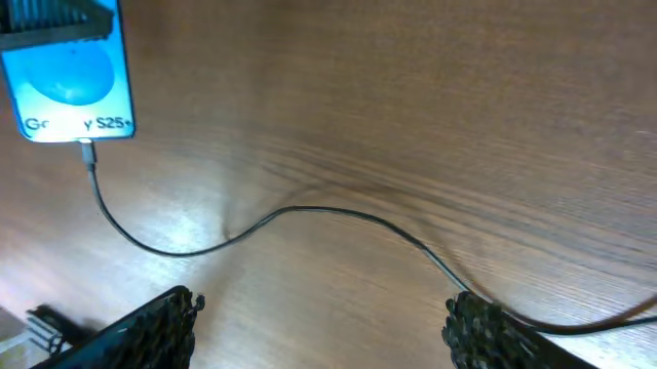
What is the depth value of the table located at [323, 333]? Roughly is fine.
33 cm
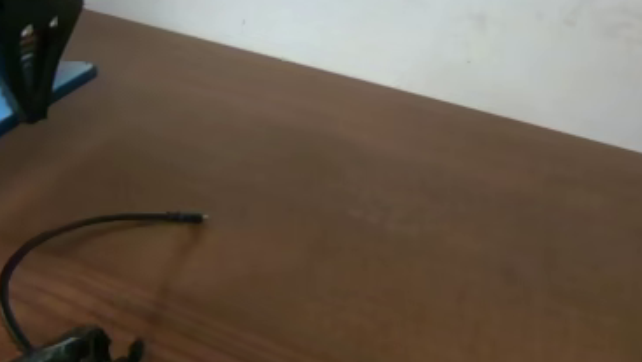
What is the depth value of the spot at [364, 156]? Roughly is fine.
50 cm
